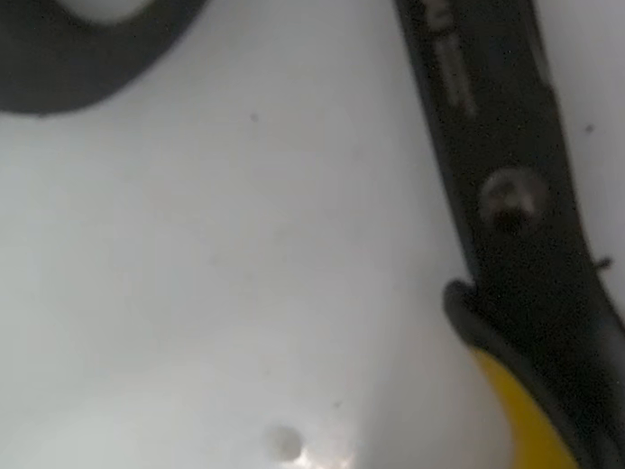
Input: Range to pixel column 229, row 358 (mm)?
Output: about 85 mm
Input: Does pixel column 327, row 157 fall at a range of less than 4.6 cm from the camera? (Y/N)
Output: N
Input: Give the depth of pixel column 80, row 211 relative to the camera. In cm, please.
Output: about 8.3 cm
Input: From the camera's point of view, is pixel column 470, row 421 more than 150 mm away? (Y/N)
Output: N
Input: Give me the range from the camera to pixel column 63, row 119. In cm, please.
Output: about 8.0 cm
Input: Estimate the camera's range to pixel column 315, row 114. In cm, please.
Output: about 7.3 cm
